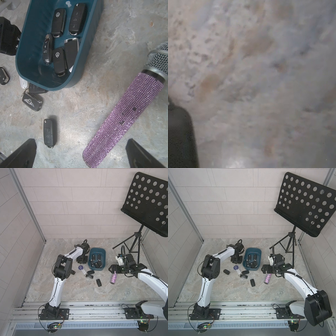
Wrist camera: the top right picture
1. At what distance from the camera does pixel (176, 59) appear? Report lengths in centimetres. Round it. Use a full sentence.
The camera sees pixel (176, 59) at a depth of 7 centimetres.
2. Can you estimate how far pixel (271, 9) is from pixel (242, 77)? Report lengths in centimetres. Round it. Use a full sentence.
Taking depth into account, pixel (242, 77) and pixel (271, 9) are 2 centimetres apart.
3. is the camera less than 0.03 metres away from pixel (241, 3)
No
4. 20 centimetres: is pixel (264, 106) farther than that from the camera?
No
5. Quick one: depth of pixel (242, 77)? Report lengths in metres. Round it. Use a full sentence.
Pixel (242, 77) is at a depth of 0.07 metres.
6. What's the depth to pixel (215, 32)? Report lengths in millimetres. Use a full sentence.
The camera is separated from pixel (215, 32) by 68 millimetres.
